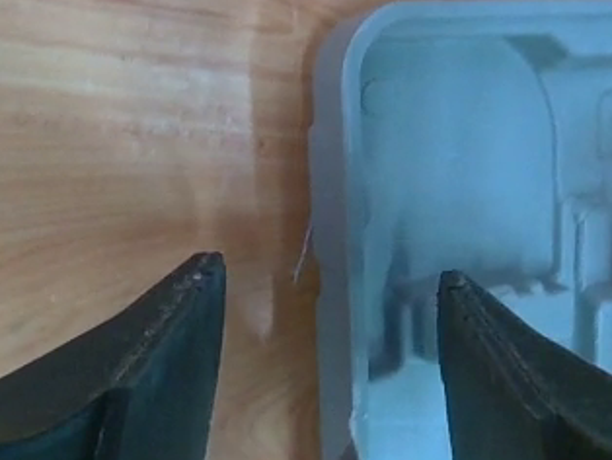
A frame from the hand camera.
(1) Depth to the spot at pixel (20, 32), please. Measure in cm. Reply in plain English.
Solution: Roughly 13.5 centimeters from the viewpoint.
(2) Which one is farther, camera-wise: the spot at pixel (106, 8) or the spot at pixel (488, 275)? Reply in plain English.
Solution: The spot at pixel (488, 275) sits farther back.
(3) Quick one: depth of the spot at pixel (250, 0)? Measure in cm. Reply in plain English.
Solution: The camera is 15.2 centimeters from the spot at pixel (250, 0).
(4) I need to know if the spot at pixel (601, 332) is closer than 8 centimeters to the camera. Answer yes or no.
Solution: no
